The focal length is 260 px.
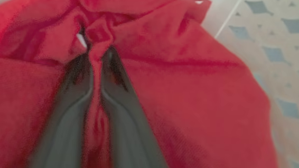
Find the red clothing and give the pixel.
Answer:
(199, 111)

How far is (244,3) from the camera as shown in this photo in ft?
0.446

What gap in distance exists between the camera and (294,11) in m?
0.119

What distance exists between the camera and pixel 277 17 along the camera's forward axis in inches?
4.90

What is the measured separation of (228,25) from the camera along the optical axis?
0.469 feet

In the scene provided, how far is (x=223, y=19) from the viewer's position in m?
0.145

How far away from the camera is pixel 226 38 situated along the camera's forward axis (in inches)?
5.67
